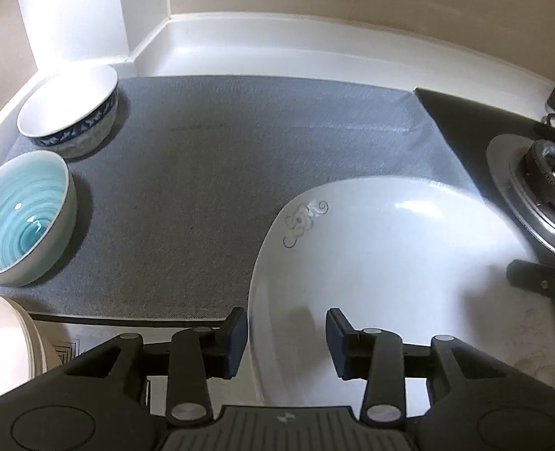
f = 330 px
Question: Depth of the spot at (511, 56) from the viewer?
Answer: The spot at (511, 56) sits about 41.1 centimeters away.

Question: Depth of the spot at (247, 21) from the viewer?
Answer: The spot at (247, 21) sits about 41.9 centimeters away.

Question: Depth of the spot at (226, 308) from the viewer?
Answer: The spot at (226, 308) sits about 21.8 centimeters away.

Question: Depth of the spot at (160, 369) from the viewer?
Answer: The spot at (160, 369) sits about 8.7 centimeters away.

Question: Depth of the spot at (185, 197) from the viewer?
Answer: The spot at (185, 197) sits about 27.3 centimeters away.

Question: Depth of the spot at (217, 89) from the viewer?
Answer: The spot at (217, 89) sits about 35.7 centimeters away.

